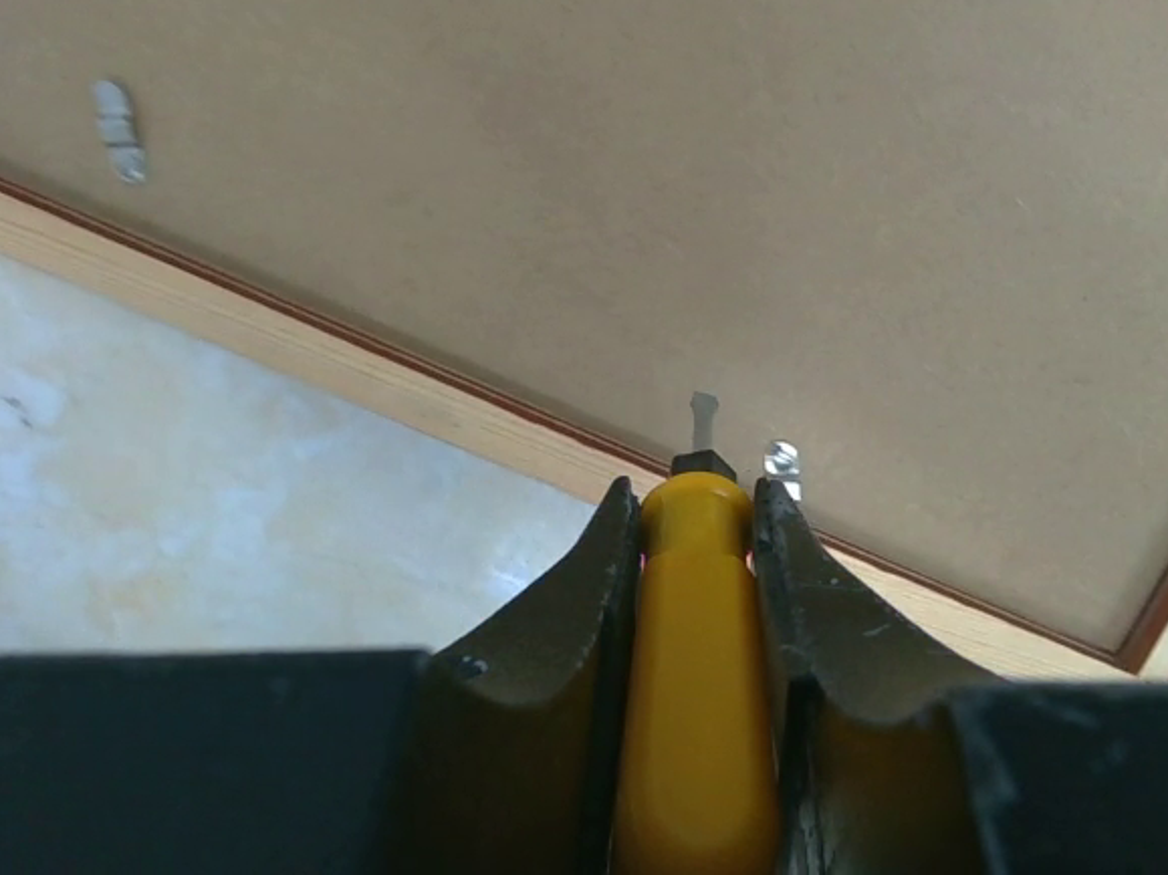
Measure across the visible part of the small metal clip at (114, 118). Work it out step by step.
Real size: about 2.5 cm
Edge pixels: (104, 79), (131, 182)
Size in pixels = sqrt((131 - 104)^2 + (182 - 79)^2) = 106 px
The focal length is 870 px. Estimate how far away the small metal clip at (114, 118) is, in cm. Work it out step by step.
Depth = focal length * real size / size in pixels = 870 * 2.5 / 106 = 20.5 cm
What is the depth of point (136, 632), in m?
0.25
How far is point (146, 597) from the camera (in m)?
0.24
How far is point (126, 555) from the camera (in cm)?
24.1
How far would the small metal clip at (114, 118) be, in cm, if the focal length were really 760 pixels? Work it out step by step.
Depth = focal length * real size / size in pixels = 760 * 2.5 / 106 = 17.9 cm
